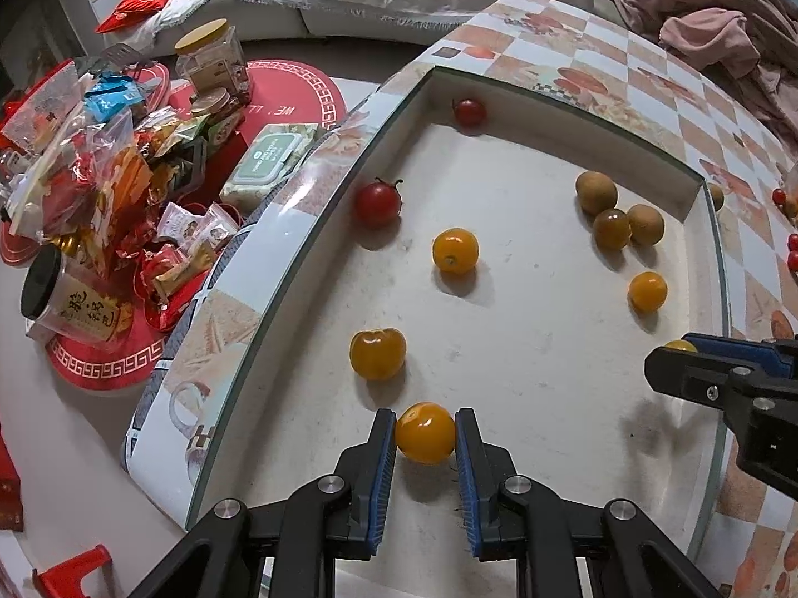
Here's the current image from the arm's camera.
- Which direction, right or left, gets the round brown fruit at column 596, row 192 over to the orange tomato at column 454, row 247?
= left
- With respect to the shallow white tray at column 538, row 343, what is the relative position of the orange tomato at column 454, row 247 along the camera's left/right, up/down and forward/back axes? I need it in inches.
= left by 1.6 / up by 1.7 / back by 0.2
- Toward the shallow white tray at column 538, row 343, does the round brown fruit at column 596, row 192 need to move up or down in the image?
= down
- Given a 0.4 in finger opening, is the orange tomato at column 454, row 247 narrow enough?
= no
